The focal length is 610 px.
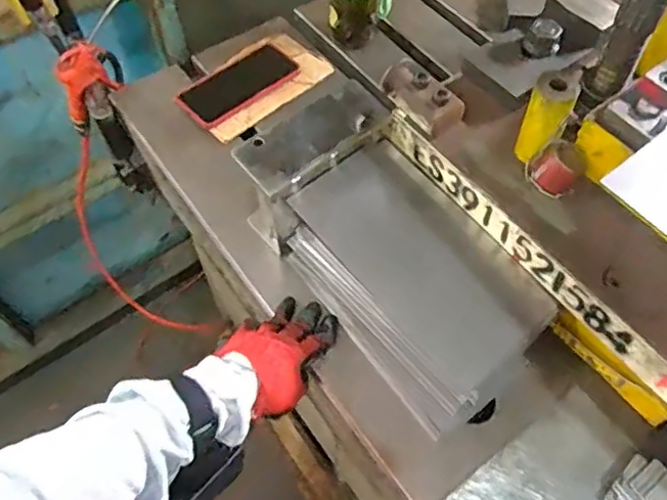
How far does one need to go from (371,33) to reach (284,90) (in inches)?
6.74

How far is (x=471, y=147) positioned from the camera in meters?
0.617

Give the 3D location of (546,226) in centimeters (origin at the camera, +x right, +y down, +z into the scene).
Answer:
(20.8, -2.4, 57.7)

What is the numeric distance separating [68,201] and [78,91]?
0.526 m

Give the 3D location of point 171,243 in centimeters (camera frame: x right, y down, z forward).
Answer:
(-43.9, -2.3, 171.7)

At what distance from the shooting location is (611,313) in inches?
21.01

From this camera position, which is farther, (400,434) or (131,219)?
(131,219)

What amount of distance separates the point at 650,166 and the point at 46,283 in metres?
1.400

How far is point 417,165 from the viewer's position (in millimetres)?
662

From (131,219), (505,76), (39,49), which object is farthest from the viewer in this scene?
(131,219)

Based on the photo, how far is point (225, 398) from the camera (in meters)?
0.508

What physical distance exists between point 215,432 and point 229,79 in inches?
20.43

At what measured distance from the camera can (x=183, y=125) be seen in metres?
0.831

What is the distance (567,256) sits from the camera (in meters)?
0.561

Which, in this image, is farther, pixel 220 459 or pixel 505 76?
pixel 505 76

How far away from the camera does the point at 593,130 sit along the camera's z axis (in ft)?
1.838

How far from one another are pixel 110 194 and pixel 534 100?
1.112 meters

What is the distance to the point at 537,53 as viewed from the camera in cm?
65.0

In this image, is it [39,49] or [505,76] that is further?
[39,49]

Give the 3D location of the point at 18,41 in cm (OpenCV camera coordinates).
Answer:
(-51.6, -34.9, 102.4)

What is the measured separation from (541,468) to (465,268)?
0.206m

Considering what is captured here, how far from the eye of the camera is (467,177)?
615 millimetres

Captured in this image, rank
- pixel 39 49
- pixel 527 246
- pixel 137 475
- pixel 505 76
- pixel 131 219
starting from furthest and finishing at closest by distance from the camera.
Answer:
pixel 131 219 → pixel 39 49 → pixel 505 76 → pixel 527 246 → pixel 137 475
